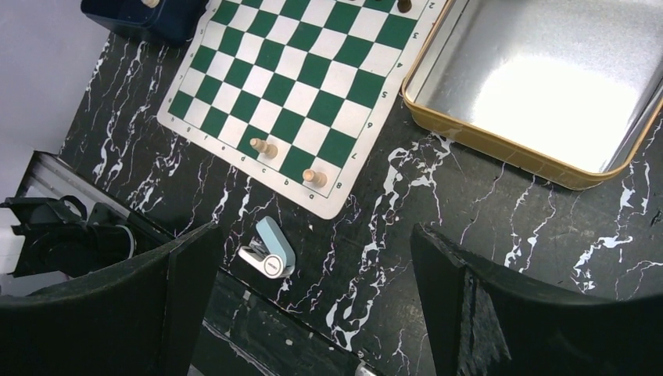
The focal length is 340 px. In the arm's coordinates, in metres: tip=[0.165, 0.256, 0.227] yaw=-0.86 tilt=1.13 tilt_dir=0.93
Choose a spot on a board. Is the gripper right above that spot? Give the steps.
Board: at (295, 66)
Where the gripper would land: (410, 247)
Error right in the image ≈ -0.126 m
Error up in the image ≈ 0.227 m
Image right, in the arm's axes = (cos(yaw), sin(yaw)) = (cos(-0.86), sin(-0.86)) = (0.652, -0.758)
Image up, in the arm's axes = (-sin(yaw), cos(yaw)) = (0.758, 0.652)
Move = error right · image right + error up · image up = -0.126 · (0.652, -0.758) + 0.227 · (0.758, 0.652) = (0.090, 0.244) m
Target = tip + move = (0.165, 0.256) + (0.090, 0.244) = (0.255, 0.500) m
Distance to move = √(0.090² + 0.244²) = 0.260 m
Lined up (within 0.02 m)? 0.260 ≥ 0.02, so no
